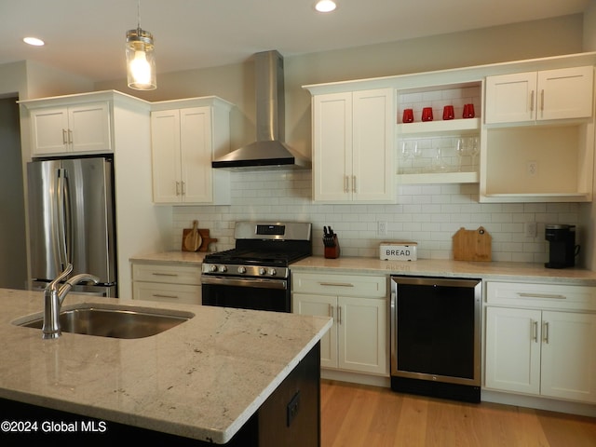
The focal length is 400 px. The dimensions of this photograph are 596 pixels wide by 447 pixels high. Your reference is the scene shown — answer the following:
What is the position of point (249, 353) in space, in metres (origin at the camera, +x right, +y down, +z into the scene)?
(-0.16, 0.43, 1.31)

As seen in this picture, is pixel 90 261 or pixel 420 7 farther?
pixel 90 261

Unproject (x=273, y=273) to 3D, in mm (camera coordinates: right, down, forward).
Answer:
(-195, 393, 3158)

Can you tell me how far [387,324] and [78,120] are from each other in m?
3.17

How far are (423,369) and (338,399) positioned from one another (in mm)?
651

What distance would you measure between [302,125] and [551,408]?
2.94 metres

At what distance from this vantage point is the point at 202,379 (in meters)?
1.12

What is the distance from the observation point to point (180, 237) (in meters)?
4.26

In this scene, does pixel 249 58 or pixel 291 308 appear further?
pixel 249 58

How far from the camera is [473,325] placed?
2730 millimetres

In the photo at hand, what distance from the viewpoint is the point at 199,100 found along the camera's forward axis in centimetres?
369

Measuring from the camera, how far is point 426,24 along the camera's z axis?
121 inches

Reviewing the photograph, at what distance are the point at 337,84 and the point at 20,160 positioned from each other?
12.4ft

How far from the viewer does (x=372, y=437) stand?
245cm

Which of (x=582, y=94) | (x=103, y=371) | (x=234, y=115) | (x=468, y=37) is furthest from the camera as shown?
(x=234, y=115)

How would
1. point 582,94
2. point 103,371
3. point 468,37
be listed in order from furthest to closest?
point 468,37 → point 582,94 → point 103,371

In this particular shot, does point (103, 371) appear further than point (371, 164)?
No

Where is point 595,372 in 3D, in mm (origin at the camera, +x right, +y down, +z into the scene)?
(1885, 947, 2537)

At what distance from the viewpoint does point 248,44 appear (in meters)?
3.44

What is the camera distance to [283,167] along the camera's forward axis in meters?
3.53

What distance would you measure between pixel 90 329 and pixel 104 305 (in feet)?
0.43

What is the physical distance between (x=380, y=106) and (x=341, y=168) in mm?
568

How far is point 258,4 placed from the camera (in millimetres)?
2719
